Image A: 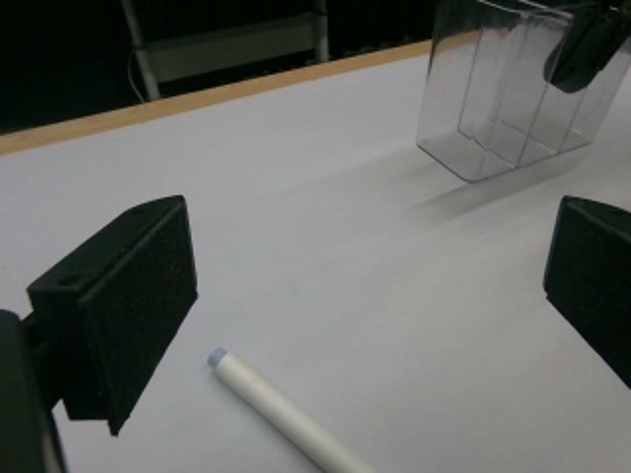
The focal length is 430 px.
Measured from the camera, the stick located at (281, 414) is 19.3 centimetres away.
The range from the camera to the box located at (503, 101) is 25.8 centimetres.
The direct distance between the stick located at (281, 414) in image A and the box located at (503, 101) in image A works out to 22.0 centimetres.
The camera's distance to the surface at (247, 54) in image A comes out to 184.3 centimetres.
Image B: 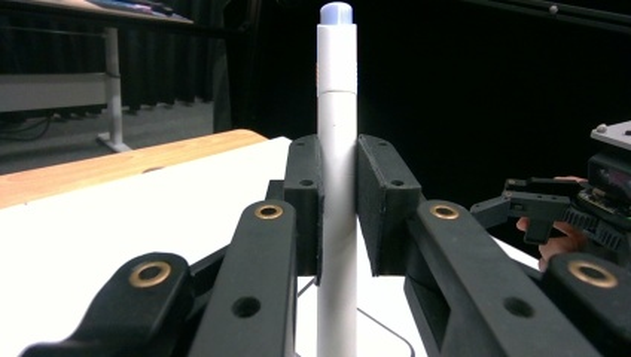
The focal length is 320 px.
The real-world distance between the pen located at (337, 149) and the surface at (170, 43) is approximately 263.1 centimetres.
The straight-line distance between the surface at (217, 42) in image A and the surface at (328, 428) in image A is 183.8 centimetres.
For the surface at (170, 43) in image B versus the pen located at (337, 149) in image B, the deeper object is the surface at (170, 43) in image B.
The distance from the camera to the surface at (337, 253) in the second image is 9.7 centimetres.
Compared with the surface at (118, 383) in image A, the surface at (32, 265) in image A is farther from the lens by 22.5 centimetres.
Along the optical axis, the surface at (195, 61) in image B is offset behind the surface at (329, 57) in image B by 244.2 centimetres.
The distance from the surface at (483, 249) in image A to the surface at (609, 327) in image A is 20.7 centimetres.
